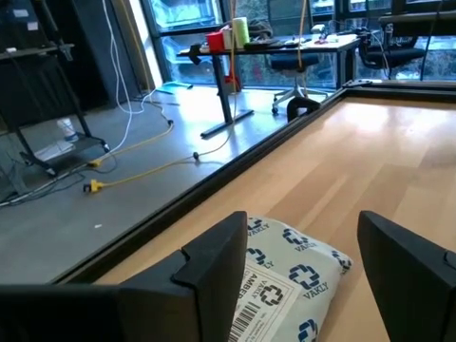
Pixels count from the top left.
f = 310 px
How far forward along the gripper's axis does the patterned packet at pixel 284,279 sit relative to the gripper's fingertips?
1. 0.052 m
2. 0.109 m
2. 0.109 m
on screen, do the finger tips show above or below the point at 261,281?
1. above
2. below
1. above
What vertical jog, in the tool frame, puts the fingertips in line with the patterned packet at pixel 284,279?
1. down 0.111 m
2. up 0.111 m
1. down 0.111 m
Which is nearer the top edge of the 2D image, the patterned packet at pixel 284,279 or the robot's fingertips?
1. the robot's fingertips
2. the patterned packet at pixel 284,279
1. the robot's fingertips
